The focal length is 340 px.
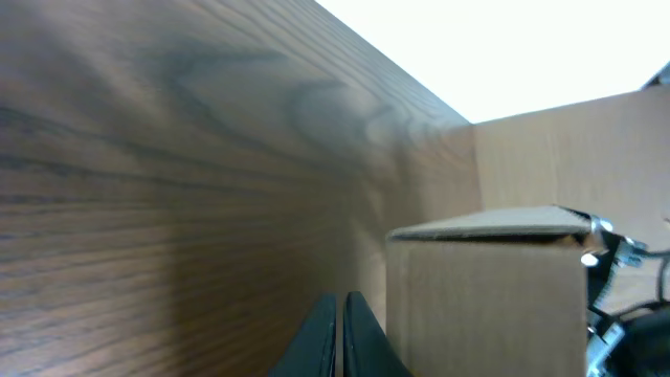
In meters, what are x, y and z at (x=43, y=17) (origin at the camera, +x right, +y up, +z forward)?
(-0.107, 0.062, 0.122)

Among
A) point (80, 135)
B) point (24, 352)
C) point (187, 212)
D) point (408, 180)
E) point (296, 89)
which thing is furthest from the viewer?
point (408, 180)

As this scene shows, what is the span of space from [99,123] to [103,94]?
1.2 centimetres

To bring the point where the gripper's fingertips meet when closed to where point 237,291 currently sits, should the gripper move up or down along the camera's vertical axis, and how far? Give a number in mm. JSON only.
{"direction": "down", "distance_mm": 21}

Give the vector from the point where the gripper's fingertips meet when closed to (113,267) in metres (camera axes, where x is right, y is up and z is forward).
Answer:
(-0.087, 0.003, 0.037)

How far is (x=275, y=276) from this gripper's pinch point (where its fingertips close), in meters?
0.122

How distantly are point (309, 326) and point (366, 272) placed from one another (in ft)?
0.812

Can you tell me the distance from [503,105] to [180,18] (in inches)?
30.06

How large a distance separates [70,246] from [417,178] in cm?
41.2

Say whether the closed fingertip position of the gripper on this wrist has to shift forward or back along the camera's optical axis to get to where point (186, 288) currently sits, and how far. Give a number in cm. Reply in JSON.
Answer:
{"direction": "forward", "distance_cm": 6.2}

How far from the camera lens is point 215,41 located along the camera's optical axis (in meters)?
0.190

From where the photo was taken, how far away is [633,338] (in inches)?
10.36

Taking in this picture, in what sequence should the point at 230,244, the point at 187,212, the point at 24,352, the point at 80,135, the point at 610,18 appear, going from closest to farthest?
the point at 24,352, the point at 80,135, the point at 187,212, the point at 230,244, the point at 610,18

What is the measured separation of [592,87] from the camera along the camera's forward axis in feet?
2.475

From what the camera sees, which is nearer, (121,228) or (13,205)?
(13,205)

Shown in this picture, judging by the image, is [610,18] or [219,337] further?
[610,18]

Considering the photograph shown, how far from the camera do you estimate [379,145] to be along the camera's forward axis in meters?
0.375

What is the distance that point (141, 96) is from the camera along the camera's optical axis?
5.90 inches

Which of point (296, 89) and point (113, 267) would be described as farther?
point (296, 89)

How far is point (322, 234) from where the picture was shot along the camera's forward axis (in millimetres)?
259

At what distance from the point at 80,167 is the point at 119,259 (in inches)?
1.51

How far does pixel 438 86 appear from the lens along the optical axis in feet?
1.950

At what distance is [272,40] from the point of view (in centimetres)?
23.4

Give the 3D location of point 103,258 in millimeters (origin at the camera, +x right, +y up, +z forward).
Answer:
(-90, -26, 129)

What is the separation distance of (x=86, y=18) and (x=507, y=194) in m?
0.880

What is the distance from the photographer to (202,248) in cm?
16.8

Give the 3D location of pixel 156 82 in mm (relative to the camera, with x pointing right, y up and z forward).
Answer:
(-84, 50, 157)
